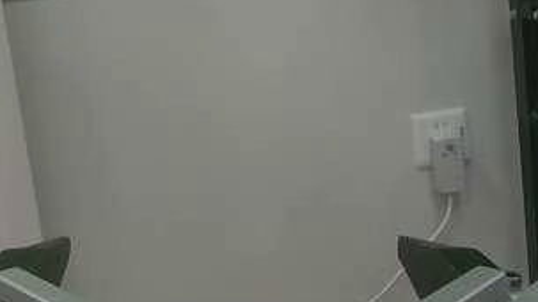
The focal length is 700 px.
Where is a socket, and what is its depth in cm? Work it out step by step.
Pixel: (439, 123)
Edge pixels: (413, 140), (468, 135)
Span in pixels = √((468 − 413)² + (140 − 135)²) = 55 px
Physical span ≈ 8.2 cm
Depth = focal length × physical span ÷ span in pixels = 700 × 8.2 ÷ 55 = 104.4 cm
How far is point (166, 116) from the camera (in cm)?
106.4
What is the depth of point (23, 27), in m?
1.043
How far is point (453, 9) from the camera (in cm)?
104.6
